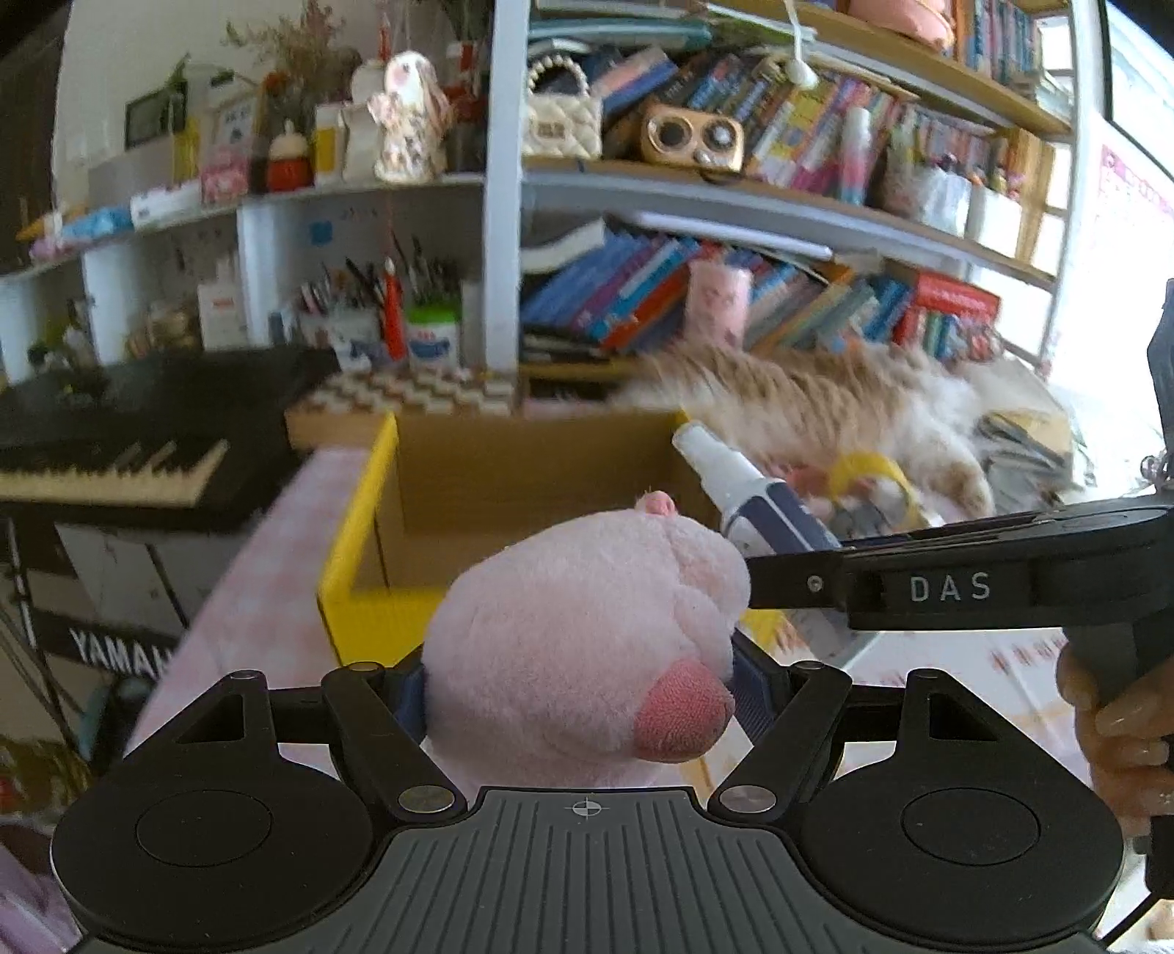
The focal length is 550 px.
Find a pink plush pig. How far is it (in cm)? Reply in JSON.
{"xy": [577, 657], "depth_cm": 9.7}
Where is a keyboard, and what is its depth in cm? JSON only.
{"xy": [181, 442], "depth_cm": 54.9}
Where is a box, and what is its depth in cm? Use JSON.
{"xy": [450, 492], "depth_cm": 44.5}
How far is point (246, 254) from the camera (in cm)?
65.4
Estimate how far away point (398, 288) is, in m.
0.827
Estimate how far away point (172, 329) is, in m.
0.761
